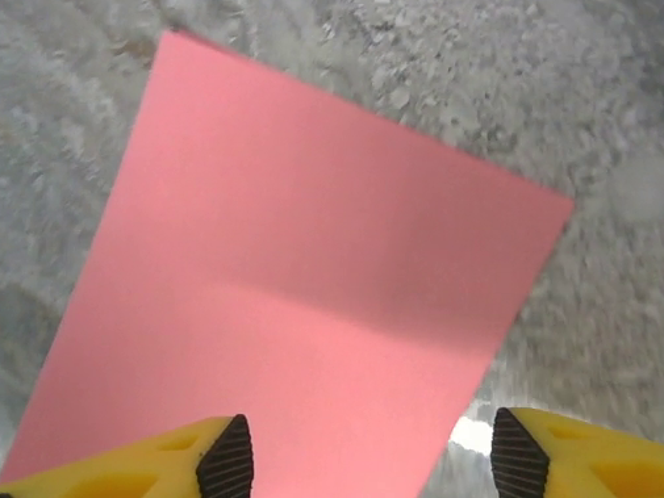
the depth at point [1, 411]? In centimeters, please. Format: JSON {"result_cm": 18.7}
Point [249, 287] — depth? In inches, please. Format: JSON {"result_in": 5.0}
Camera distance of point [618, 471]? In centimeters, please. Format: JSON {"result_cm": 6.9}
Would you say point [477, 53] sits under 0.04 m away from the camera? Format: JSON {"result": false}
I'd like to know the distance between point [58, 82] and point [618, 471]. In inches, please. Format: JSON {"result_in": 6.0}
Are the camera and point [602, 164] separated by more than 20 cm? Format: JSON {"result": false}
